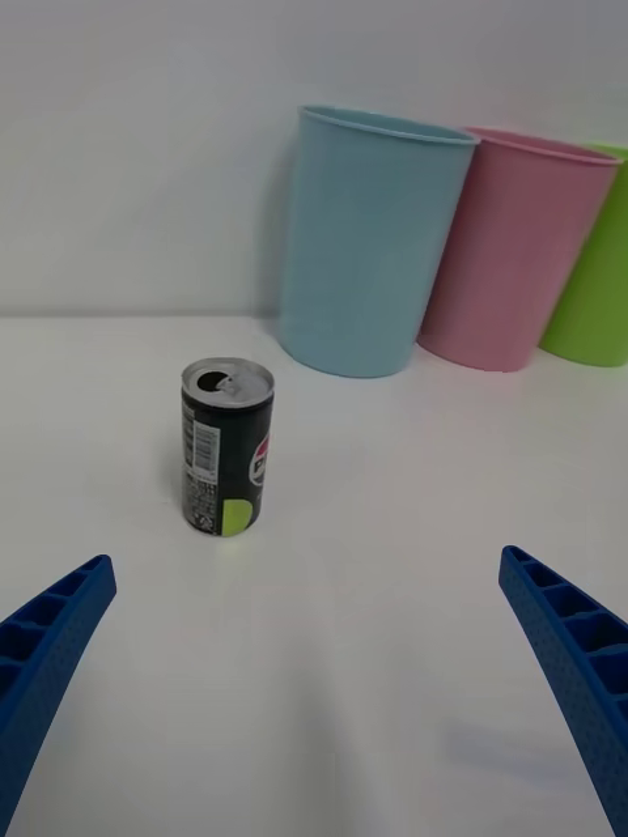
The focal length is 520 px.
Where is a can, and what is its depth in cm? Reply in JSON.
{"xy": [228, 447], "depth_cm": 28.7}
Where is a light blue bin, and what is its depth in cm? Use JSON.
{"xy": [368, 243], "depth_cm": 44.3}
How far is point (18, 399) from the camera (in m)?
0.422
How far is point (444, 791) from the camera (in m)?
0.219
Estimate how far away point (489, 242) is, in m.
0.502
